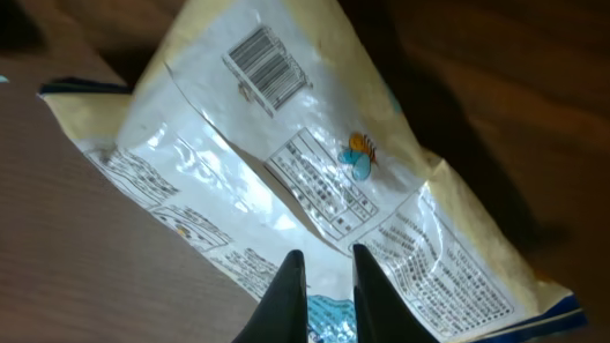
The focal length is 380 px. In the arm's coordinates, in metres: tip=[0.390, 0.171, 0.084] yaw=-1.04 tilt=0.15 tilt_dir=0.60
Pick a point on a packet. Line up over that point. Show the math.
Packet: pixel (255, 143)
Going straight down, the gripper lands at: (319, 196)
Error right in the image ≈ -0.023 m
Error up in the image ≈ 0.022 m
Image right, in the arm's axes = (cos(yaw), sin(yaw)) = (cos(-1.04), sin(-1.04)) = (0.506, -0.862)
Image up, in the arm's axes = (-sin(yaw), cos(yaw)) = (0.862, 0.506)
Move = error right × image right + error up × image up = -0.023 × (0.506, -0.862) + 0.022 × (0.862, 0.506) = (0.007, 0.031) m
Target = tip + move = (0.390, 0.171) + (0.007, 0.031) = (0.397, 0.202) m
Distance to move = √(0.007² + 0.031²) = 0.032 m
Lined up before the move (within 0.02 m)? 0.032 ≥ 0.02, so no
